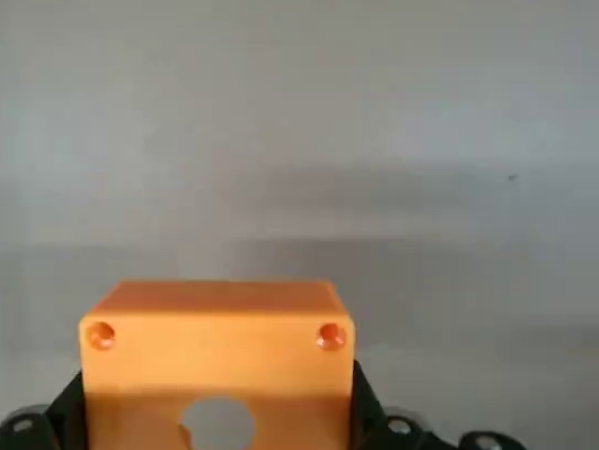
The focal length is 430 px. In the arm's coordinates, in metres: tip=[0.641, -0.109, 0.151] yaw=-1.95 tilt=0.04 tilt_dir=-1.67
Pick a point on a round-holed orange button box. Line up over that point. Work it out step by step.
Round-holed orange button box: at (217, 376)
Where the gripper would land: (232, 276)
Gap right in the picture: about -0.001 m
Gap up in the picture: about 0.015 m (measured in the arm's xy plane; from this camera angle, the point appears below the landing spot)
Picture right, in the arm's axes = (cos(yaw), sin(yaw)) = (cos(-1.95), sin(-1.95)) = (-0.370, -0.929)
Picture up, in the arm's axes = (-sin(yaw), cos(yaw)) = (0.929, -0.370)
Move = gap right * picture right + gap up * picture up = -0.001 * (-0.370, -0.929) + 0.015 * (0.929, -0.370) = (0.014, -0.005) m
New position = tip + move = (0.641, -0.109) + (0.014, -0.005) = (0.655, -0.114) m
Length of the move = sqrt(0.014^2 + (-0.005)^2) = 0.015 m
Lined up before moving (within 0.02 m)? 0.015 < 0.02, so yes
